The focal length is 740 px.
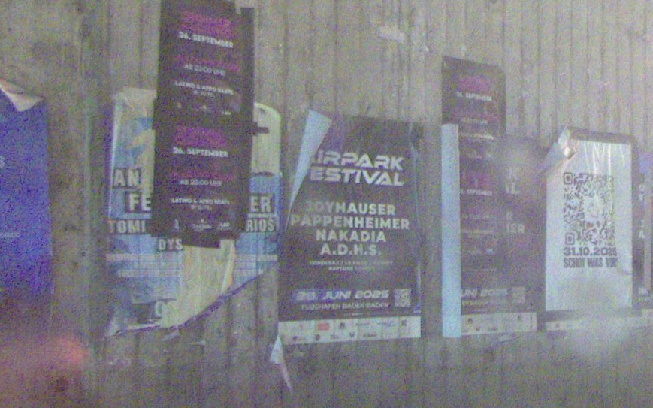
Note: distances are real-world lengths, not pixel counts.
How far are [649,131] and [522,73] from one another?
0.83 meters

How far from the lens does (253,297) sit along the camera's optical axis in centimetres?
271

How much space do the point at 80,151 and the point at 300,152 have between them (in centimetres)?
74

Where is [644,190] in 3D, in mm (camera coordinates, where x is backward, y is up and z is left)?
(-3529, 70, -1587)

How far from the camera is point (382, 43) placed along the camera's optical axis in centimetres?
297

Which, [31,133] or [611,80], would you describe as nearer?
[31,133]

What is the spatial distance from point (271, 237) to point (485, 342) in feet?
3.48

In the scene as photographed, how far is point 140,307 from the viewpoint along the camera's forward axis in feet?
8.33

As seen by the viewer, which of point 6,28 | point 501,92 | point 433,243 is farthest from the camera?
point 501,92

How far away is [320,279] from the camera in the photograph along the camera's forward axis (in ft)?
9.18

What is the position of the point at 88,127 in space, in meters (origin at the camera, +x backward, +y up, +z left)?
(-2.54, 0.23, 0.74)

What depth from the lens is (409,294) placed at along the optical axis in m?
2.94

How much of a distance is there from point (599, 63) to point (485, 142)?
791 mm

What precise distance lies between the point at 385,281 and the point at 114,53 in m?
1.22

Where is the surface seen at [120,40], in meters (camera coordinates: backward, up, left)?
(-2.56, 0.50, 0.65)

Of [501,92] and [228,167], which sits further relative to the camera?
[501,92]

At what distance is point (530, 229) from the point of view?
3.20 meters

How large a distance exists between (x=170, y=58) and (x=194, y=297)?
2.54ft

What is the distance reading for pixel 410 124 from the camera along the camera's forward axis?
2.97m

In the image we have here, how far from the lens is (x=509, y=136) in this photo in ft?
10.4

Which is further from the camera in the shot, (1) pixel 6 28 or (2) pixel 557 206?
(2) pixel 557 206

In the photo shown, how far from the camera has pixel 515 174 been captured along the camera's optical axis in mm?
3211

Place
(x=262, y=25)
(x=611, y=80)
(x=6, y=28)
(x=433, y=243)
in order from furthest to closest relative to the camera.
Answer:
1. (x=611, y=80)
2. (x=433, y=243)
3. (x=262, y=25)
4. (x=6, y=28)
